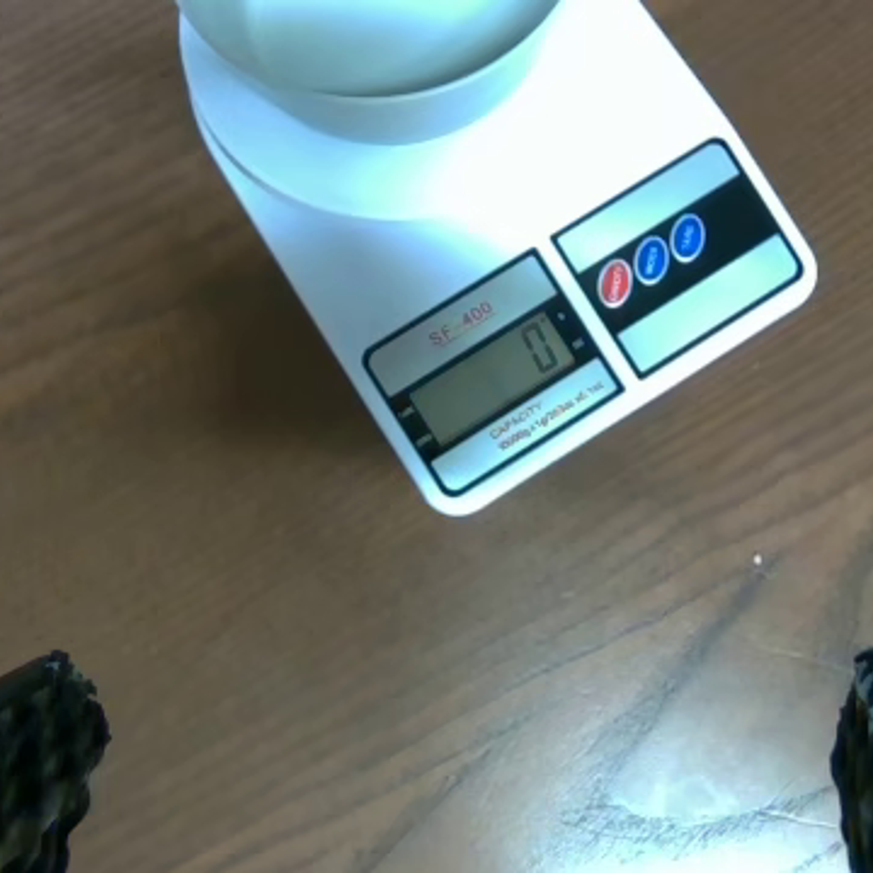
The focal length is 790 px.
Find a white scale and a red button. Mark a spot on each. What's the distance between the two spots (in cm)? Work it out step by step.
White scale: at (534, 258), depth: about 25.6 cm
Red button: at (617, 280), depth: about 25.7 cm
Offset across the image: about 2.8 cm
Depth offset = 25.7 - 25.6 = 0.1 cm
Straight-line distance = sqrt(offset across the image^2 + depth offset^2) = sqrt(2.8^2 + 0.1^2) = 2.8 cm
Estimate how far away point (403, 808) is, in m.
0.253
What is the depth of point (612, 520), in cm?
26.5
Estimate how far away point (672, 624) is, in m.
0.260
